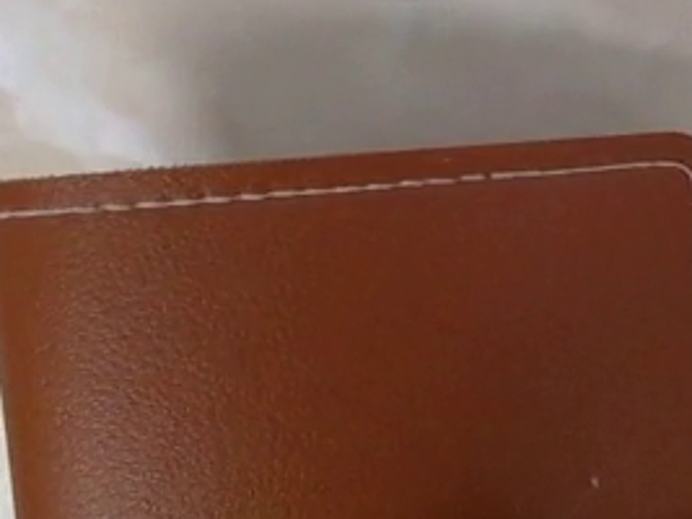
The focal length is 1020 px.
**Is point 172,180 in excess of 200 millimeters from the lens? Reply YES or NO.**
NO.

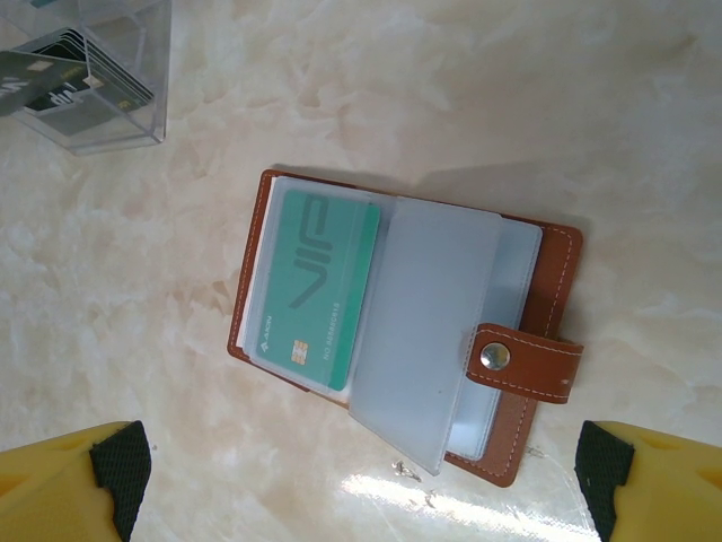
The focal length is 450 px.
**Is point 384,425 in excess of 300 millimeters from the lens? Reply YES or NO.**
NO.

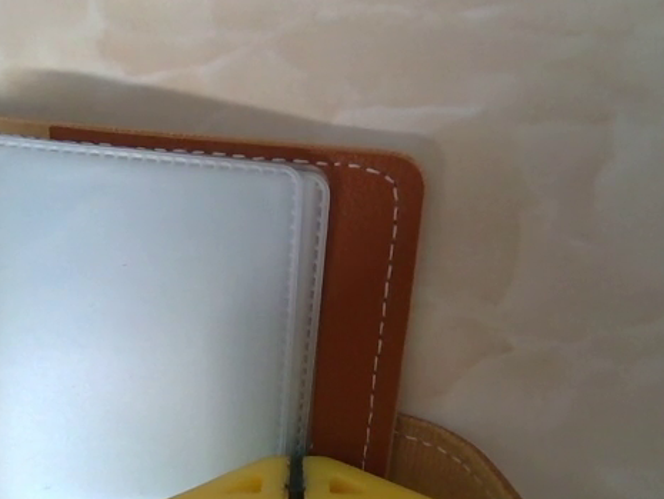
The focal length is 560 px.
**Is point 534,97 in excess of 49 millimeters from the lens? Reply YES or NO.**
YES.

